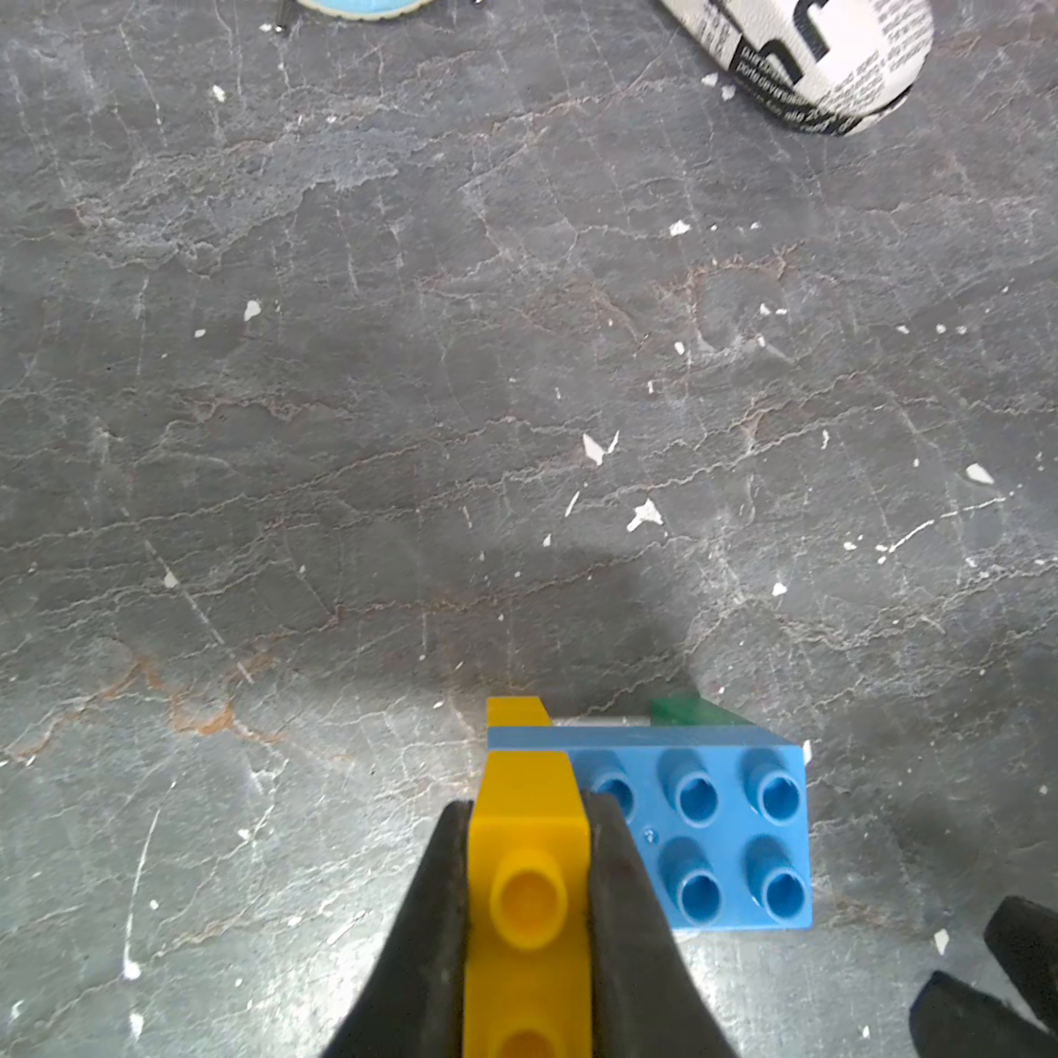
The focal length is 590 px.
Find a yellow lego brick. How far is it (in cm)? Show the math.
Pixel: (527, 835)
Edges: (469, 905), (587, 905)
Apparent size = 587 − 469 = 118 px
Real size ≈ 1.4 cm
Distance from the camera = focal length × real size ÷ apparent size = 590 × 1.4 ÷ 118 = 7.0 cm
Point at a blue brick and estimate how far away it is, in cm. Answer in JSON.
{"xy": [710, 787], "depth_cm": 11.4}
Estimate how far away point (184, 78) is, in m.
0.184
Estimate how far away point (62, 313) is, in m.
0.172
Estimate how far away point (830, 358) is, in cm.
19.0
